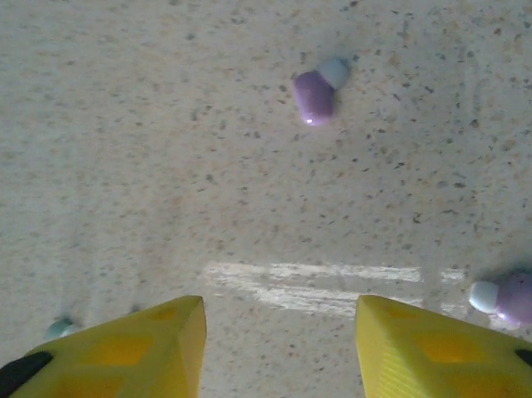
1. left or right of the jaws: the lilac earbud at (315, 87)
right
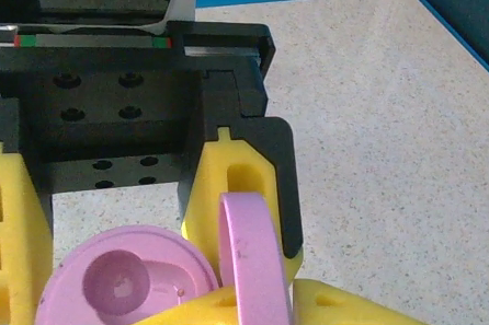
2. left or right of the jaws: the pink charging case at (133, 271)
left
